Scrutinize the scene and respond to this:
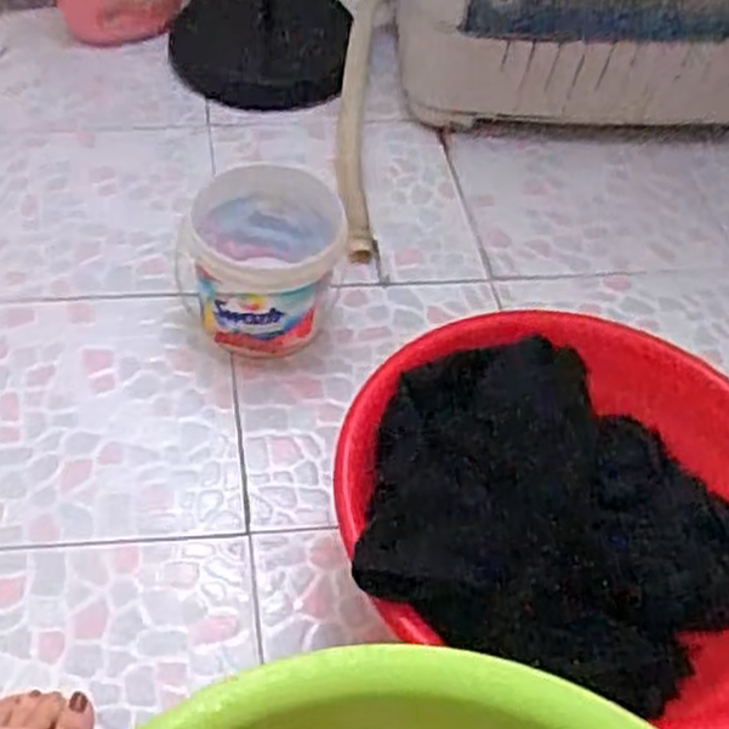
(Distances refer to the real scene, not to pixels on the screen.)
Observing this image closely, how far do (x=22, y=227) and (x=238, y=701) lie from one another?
0.64 m

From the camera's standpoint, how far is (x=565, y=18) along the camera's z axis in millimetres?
1050

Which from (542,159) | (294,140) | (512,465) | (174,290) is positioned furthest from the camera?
(542,159)

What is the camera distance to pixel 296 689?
55.9cm

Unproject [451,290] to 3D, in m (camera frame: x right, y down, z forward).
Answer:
(0.093, -0.081, 1.030)

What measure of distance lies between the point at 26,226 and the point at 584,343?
60.4cm

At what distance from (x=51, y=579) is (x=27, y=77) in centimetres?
67.2

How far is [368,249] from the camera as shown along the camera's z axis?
1030mm

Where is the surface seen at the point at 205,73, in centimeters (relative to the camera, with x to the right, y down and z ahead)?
(-22.6, -41.3, 129.5)

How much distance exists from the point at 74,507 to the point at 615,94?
2.582 feet

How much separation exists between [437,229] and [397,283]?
0.08 m

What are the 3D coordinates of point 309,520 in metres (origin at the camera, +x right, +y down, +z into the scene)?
(-0.050, 0.141, 0.835)

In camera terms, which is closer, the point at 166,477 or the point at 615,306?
the point at 166,477

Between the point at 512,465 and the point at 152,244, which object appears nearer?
the point at 512,465

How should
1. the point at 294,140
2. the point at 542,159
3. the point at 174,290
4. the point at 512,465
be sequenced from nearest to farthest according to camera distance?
1. the point at 512,465
2. the point at 174,290
3. the point at 294,140
4. the point at 542,159

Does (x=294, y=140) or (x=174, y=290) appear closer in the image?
(x=174, y=290)

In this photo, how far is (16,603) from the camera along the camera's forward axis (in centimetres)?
74.2

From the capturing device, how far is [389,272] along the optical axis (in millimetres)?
1025

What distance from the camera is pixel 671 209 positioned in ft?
3.92

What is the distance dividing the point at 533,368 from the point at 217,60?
28.20 inches

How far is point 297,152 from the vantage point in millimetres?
1076

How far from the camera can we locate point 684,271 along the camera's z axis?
3.671 feet

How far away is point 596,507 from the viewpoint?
80.7 cm
